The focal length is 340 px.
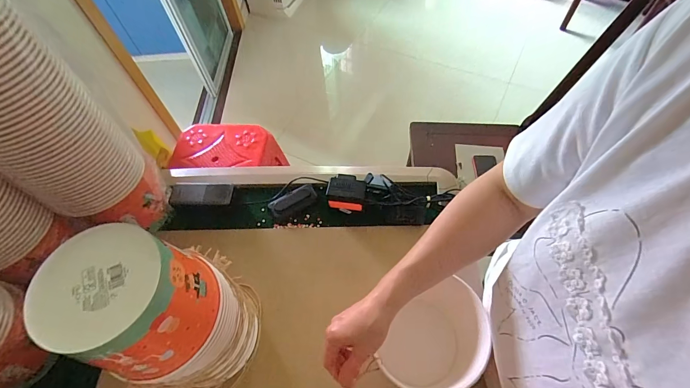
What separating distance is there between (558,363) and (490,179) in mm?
200

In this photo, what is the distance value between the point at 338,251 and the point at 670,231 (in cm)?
51.1

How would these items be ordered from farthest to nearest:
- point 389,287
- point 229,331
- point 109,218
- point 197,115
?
point 197,115 → point 109,218 → point 229,331 → point 389,287

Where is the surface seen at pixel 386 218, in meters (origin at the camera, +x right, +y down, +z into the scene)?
(0.082, 0.048, 0.677)

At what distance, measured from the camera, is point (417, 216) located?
0.68 metres

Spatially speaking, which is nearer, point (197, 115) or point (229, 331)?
point (229, 331)

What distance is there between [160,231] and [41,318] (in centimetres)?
39.4

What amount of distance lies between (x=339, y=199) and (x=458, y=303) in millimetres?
282

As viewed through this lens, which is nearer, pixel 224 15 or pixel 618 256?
pixel 618 256

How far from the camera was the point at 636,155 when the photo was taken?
241mm

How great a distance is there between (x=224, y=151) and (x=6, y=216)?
0.57 m

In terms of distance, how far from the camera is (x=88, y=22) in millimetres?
1047

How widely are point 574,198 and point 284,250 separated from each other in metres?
0.50

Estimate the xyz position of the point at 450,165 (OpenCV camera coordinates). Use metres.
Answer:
(0.384, -0.104, 1.236)

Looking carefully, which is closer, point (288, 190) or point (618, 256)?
point (618, 256)

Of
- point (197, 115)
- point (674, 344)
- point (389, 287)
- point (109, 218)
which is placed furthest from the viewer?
point (197, 115)

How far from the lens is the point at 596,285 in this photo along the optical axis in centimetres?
26.2

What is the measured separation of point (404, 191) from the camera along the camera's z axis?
0.69m

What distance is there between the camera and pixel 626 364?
23.7cm

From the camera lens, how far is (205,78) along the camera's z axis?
2.09 metres

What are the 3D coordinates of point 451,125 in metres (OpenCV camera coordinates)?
(0.382, -0.245, 1.209)

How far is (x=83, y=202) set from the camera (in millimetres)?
552

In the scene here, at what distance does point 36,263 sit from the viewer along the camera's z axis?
1.915ft
